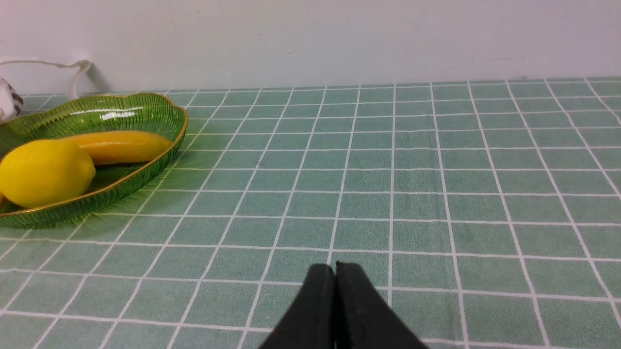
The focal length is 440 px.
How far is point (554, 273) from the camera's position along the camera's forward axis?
0.987ft

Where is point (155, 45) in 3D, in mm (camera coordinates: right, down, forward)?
(-211, -182, 601)

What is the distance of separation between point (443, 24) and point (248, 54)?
25.1 centimetres

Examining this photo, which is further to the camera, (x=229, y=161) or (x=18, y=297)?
(x=229, y=161)

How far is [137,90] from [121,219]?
0.326 meters

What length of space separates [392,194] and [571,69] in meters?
0.331

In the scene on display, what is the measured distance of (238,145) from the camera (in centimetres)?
47.6

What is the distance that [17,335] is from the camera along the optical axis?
11.60 inches

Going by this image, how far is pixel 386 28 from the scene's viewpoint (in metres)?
0.543

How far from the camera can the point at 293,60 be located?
1.924 feet

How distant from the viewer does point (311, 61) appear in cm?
58.2

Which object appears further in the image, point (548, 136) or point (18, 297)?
point (548, 136)

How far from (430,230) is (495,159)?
0.121 meters

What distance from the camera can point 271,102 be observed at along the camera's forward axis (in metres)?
0.556

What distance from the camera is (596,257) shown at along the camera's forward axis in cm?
31.0

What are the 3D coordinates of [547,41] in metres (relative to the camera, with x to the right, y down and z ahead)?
(0.283, -0.164, 0.527)

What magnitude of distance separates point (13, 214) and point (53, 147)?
7.0 cm

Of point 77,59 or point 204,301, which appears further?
point 77,59

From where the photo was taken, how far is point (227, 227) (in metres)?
0.367

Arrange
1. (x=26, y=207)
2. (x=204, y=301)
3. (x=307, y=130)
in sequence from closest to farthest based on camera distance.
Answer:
1. (x=204, y=301)
2. (x=26, y=207)
3. (x=307, y=130)

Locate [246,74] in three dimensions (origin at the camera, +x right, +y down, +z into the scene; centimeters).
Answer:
(-8.9, -14.4, 60.9)

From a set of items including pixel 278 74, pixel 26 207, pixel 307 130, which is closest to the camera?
pixel 26 207

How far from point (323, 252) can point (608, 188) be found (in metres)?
0.247
